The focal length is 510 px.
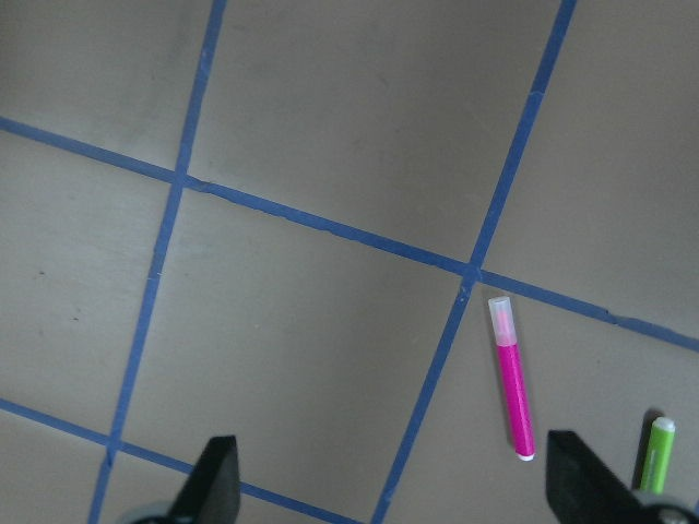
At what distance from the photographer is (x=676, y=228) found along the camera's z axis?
36.8 centimetres

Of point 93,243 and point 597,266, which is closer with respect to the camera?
point 597,266

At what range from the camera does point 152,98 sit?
386 mm

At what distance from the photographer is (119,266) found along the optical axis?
413mm

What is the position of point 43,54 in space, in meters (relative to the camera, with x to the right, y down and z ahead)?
(-0.236, -0.160, 0.387)

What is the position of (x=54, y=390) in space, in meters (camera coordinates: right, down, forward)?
(-0.258, 0.111, 0.438)

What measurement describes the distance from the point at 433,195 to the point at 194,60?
0.204 metres

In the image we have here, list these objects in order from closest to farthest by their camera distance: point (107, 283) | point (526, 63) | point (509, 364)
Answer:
point (526, 63) → point (509, 364) → point (107, 283)

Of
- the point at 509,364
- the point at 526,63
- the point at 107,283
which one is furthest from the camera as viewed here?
the point at 107,283

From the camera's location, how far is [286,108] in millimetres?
378

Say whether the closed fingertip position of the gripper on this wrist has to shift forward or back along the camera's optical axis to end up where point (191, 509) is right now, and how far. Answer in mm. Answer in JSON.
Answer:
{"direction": "back", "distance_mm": 51}

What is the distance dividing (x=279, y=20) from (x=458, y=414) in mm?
331

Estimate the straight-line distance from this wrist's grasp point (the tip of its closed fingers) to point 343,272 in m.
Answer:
0.242

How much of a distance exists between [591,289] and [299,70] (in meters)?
0.272

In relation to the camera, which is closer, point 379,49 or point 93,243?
point 379,49

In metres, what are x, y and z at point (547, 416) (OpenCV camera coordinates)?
(0.155, 0.122, 0.403)

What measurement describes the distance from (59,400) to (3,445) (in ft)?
0.250

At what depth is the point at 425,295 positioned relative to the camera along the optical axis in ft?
1.293

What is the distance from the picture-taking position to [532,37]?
354 millimetres

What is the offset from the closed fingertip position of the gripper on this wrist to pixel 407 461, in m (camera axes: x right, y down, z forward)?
(0.035, 0.107, 0.260)

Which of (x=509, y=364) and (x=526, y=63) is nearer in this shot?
(x=526, y=63)

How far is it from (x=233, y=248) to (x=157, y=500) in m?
0.240

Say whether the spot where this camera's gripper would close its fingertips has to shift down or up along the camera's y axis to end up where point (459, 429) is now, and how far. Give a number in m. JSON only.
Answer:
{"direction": "down", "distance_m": 0.078}

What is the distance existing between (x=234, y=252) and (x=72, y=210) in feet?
0.445

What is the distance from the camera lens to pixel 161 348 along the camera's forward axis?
0.422 meters

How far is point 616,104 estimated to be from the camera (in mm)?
357

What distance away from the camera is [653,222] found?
1.211 feet
